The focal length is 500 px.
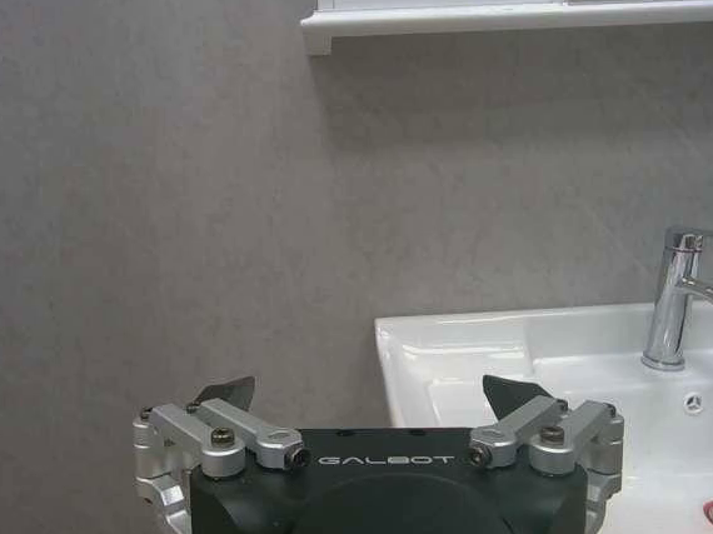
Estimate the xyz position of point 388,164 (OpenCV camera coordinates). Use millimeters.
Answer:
(44, -141, 680)

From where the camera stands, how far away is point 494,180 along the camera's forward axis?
0.690 metres

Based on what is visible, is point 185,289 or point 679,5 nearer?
point 679,5

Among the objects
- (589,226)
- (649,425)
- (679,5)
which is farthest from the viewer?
(589,226)

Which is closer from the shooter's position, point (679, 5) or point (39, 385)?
point (679, 5)

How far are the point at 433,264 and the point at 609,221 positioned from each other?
259 millimetres

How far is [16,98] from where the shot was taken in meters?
0.644

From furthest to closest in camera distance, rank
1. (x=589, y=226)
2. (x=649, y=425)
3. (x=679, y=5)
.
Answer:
(x=589, y=226)
(x=649, y=425)
(x=679, y=5)

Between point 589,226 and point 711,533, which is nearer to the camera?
point 711,533

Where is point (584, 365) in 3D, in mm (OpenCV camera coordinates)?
(322, 140, 695)

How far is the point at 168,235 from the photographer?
0.690m

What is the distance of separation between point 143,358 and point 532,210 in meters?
0.609

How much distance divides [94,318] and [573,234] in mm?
707

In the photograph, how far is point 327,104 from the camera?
66.1cm

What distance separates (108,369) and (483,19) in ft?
2.265

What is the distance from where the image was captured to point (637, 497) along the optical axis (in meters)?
0.602

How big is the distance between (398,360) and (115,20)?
58.1 centimetres

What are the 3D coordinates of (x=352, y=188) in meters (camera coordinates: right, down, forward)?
(-0.006, -0.109, 0.685)

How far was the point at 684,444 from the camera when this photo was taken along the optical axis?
24.87 inches

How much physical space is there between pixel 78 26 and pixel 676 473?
96.0cm

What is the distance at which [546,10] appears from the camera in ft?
1.753

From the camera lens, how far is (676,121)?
2.240 ft

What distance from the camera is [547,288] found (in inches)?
28.60
